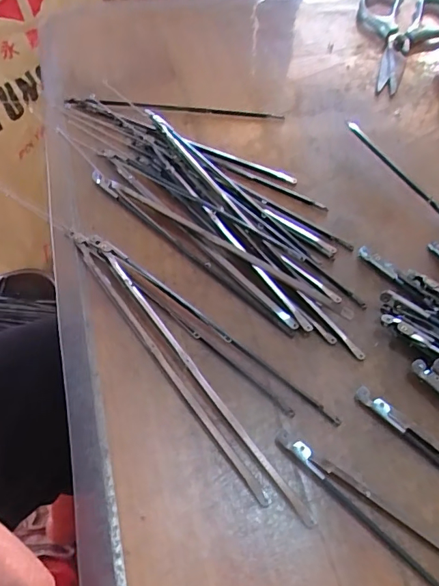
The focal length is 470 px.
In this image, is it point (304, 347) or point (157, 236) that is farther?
point (157, 236)

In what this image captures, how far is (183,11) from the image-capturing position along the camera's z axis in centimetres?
48.7

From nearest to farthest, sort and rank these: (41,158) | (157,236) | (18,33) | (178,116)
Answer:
(157,236)
(178,116)
(18,33)
(41,158)

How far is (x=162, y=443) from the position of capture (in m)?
0.216

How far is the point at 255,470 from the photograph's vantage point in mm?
209

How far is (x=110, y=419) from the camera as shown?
0.222m

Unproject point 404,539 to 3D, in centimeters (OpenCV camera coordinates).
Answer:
(7.8, 10.3, 19.4)

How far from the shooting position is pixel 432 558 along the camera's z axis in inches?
7.50

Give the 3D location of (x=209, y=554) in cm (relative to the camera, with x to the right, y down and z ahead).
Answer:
(-0.4, 10.7, 19.0)

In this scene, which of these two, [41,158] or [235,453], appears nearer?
[235,453]

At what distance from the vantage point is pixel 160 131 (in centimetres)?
33.3

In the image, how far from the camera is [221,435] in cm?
21.8

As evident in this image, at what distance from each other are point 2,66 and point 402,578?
0.744m

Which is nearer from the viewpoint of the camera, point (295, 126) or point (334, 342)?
point (334, 342)

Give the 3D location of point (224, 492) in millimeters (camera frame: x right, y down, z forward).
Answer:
(2, 87, 204)

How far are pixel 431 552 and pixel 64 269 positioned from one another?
23.1 centimetres

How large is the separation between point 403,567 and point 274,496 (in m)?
0.057

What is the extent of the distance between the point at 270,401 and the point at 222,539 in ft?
0.215

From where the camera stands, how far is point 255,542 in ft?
0.631

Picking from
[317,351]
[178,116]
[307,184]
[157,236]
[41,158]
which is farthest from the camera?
[41,158]

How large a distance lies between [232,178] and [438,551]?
0.236m

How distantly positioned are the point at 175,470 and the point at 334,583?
0.257 ft

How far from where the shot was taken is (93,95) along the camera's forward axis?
35.4 cm
